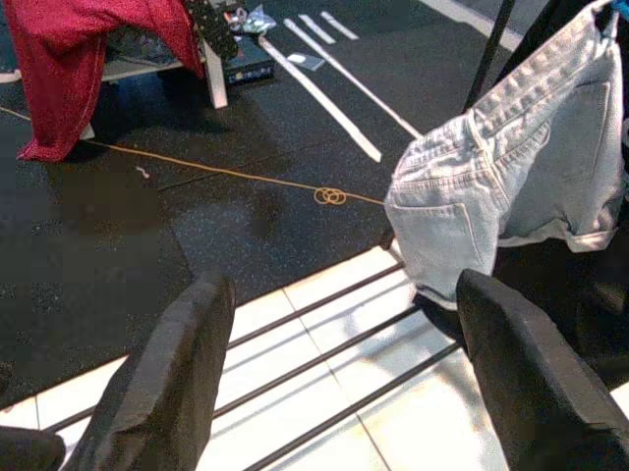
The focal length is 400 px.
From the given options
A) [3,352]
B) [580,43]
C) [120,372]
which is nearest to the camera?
[120,372]

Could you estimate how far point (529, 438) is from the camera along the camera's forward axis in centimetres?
6.8

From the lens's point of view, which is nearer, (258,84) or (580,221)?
(580,221)

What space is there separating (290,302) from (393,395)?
31.1 cm

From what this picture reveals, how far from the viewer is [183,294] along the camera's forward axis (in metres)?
0.086

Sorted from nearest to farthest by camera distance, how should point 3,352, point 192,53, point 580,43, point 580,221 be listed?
point 580,43 < point 580,221 < point 3,352 < point 192,53

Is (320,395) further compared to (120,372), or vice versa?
(320,395)

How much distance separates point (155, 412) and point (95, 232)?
1083 mm

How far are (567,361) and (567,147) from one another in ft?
1.552

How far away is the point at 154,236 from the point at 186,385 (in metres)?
1.020

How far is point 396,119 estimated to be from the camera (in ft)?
4.571

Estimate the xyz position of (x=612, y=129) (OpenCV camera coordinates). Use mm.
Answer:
(301, -110, 404)

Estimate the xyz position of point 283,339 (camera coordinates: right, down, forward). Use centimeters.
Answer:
(-7.9, 23.5, 89.7)

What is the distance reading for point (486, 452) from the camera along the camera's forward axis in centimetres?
82.5

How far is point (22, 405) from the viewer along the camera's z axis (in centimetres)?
74.7

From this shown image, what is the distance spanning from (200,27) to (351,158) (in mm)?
554

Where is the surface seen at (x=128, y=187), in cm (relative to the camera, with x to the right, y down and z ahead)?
(-53.1, -13.4, 110.3)

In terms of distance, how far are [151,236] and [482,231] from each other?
2.718 ft

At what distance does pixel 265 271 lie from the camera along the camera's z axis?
0.977 m

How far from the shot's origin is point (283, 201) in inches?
44.08

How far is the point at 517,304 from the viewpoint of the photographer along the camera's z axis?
81 mm

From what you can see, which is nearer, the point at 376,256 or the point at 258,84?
the point at 376,256

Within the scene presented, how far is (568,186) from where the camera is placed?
0.476 metres
